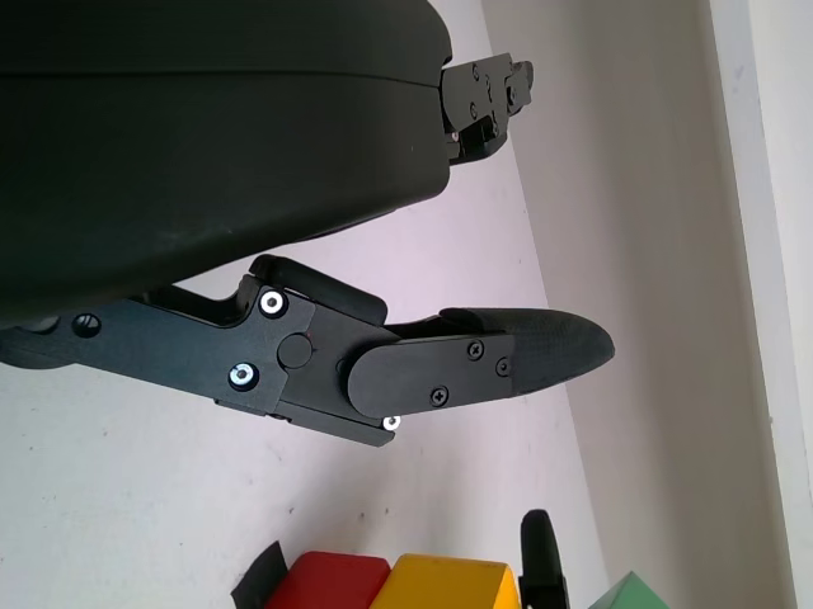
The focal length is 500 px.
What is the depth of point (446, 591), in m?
0.177
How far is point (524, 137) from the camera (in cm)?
51.9
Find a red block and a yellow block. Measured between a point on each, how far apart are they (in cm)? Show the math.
Red block: at (323, 580), depth ≈ 20.0 cm
Yellow block: at (422, 582), depth ≈ 18.4 cm
Gap in the image plane ≈ 4.0 cm
Depth gap = 20.0 - 18.4 = 1.6 cm
Total distance = √(gap in the image plane² + depth gap²) = √(4.0² + 1.6²) = 4.3 cm
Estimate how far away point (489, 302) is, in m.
0.431
